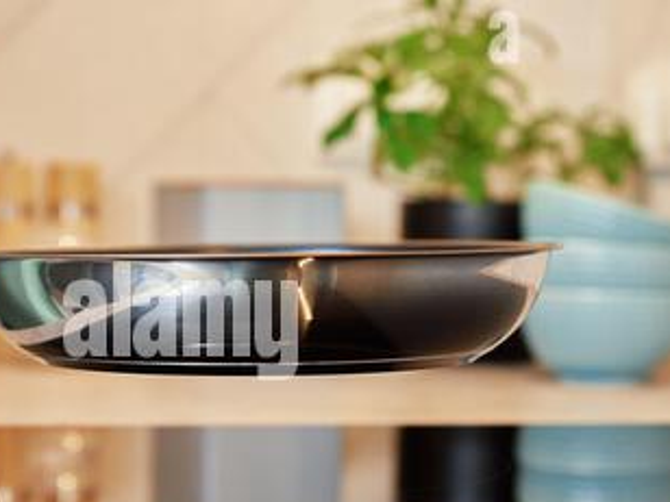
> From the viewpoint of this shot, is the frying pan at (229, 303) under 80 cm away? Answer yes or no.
no
